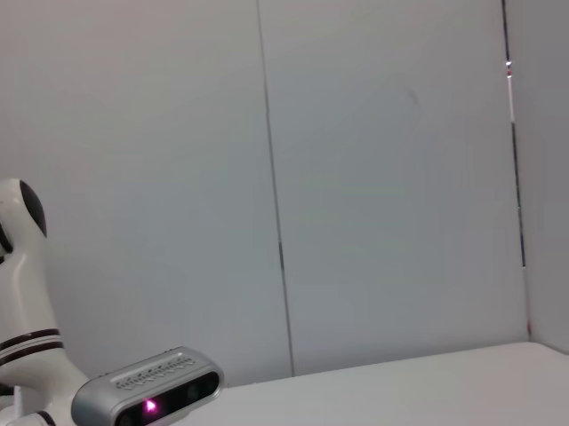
1. Now find how far the spot at (365, 319) is from the spot at (458, 192). In cm, please. Use a full sentence.
The actual distance between the spot at (458, 192) and the spot at (365, 319) is close to 26.9 centimeters.
2. I want to know how far the spot at (458, 192) is from the camera. In cm, please. Use a full sentence.
The camera is separated from the spot at (458, 192) by 91.8 centimeters.
3. Give me the direct distance from the spot at (316, 242) to the spot at (475, 190). In cm, please. Use a full sentence.
The estimated distance from the spot at (475, 190) to the spot at (316, 242) is 28.5 centimeters.
4. What distance is the spot at (384, 207) from the camera at, in cm? Use a full sentence.
The camera sees the spot at (384, 207) at a depth of 91.4 centimeters.
5. does the camera sit more than 38 centimeters from the spot at (316, 242)
Yes
